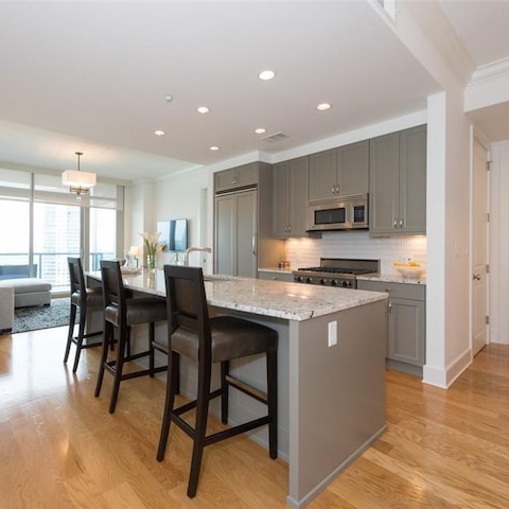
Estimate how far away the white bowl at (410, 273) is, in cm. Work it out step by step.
Edge pixels: (394, 269), (424, 269)
True size ≈ 28.9 cm
Size in pixels = 424 − 394 = 30 px
Focal length ≈ 330 px
Depth = focal length × true size ÷ size in pixels = 330 × 28.9 ÷ 30 = 317.9 cm
